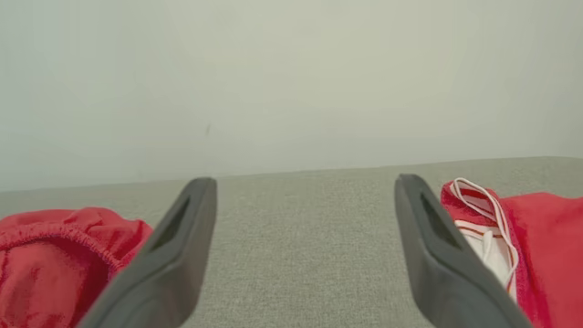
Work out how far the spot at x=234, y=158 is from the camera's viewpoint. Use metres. I'd estimate 0.71 metres.
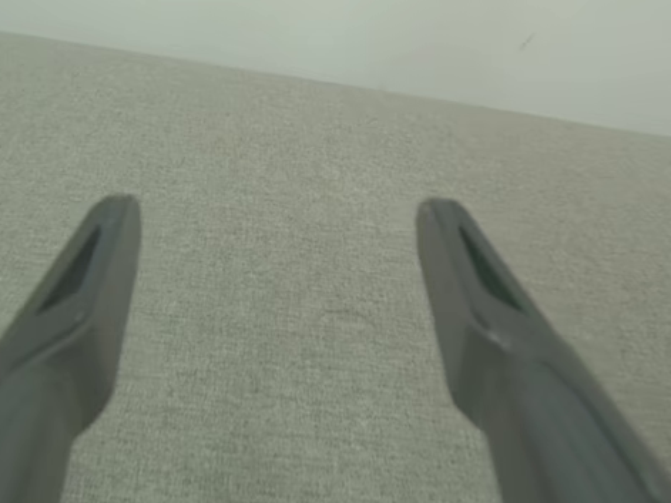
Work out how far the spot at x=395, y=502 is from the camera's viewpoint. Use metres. I'd estimate 0.21 metres.
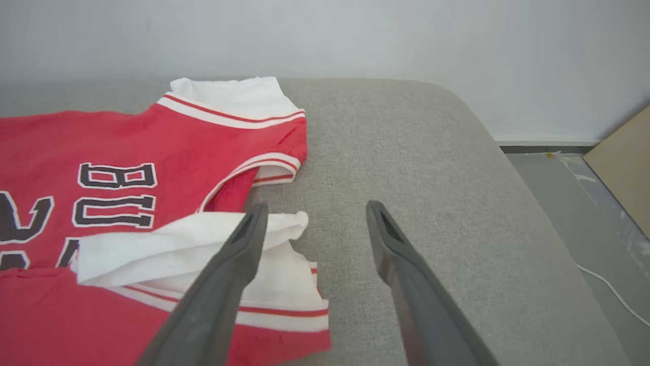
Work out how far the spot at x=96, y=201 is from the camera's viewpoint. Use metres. I'd estimate 0.19 metres.
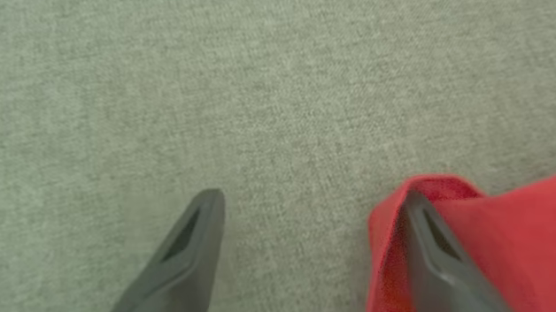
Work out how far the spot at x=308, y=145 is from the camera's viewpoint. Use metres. I'd estimate 0.12 metres.
